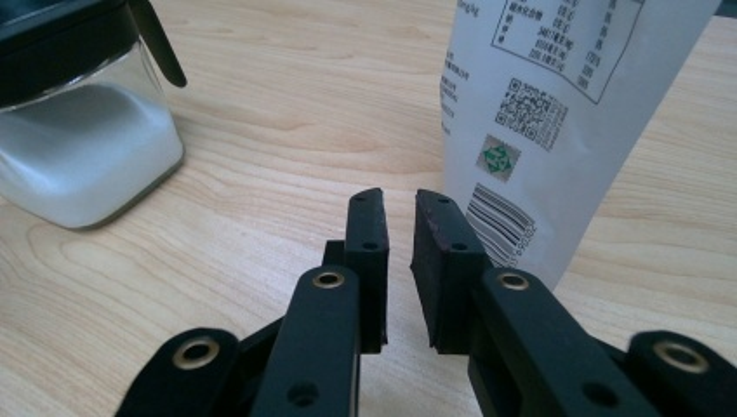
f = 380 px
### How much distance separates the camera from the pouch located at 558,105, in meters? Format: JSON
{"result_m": 0.104}

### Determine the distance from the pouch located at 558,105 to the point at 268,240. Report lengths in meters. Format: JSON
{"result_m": 0.127}

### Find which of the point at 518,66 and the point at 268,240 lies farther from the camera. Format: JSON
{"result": "point at 268,240"}

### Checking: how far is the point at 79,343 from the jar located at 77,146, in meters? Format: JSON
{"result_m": 0.074}

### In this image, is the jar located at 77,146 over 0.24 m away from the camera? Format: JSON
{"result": false}

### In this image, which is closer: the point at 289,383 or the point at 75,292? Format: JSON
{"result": "point at 289,383"}

